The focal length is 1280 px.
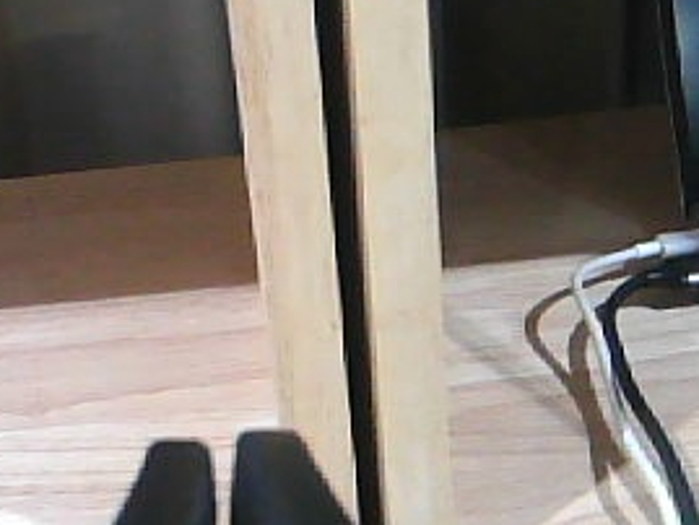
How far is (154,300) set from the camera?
49.5cm

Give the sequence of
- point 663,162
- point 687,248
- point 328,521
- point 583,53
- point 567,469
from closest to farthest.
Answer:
point 328,521, point 567,469, point 687,248, point 663,162, point 583,53

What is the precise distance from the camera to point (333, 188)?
30.3cm

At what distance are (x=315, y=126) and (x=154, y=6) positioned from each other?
1.289ft

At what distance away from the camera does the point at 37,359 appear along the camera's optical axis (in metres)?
0.460

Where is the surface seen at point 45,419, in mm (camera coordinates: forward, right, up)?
(427, -102, -53)

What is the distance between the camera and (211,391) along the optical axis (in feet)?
1.431

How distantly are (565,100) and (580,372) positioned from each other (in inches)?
10.91

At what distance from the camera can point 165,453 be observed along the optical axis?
0.109 meters

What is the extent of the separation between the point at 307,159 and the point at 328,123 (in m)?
0.015

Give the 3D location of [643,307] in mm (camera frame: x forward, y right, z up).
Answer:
(463, 101, -16)

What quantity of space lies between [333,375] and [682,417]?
145 millimetres

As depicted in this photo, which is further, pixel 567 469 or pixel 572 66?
pixel 572 66

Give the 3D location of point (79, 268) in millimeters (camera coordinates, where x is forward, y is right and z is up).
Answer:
(522, -111, -3)

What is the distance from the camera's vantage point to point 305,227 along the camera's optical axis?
0.291 m

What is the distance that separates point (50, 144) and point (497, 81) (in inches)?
9.31

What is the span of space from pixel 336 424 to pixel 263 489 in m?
0.214

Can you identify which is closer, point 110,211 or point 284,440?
point 284,440

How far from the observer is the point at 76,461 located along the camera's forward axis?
1.329 ft

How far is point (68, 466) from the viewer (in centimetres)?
40.4

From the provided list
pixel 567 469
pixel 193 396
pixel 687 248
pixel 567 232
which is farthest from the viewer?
pixel 567 232

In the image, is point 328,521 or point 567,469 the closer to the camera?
point 328,521

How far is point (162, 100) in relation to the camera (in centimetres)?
67.1
